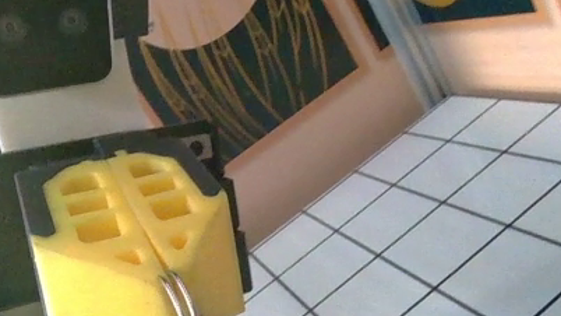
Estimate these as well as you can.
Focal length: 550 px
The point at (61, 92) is 36.1 centimeters above the work surface.
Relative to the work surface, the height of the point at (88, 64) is 36.3 centimeters.
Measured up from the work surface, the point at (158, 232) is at 32.5 centimeters.
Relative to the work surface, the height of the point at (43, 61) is 37.2 centimeters.
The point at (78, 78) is 36.2 centimeters above the work surface.
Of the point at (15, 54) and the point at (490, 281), the point at (15, 54) is higher.
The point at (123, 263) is 32.7 centimeters above the work surface.
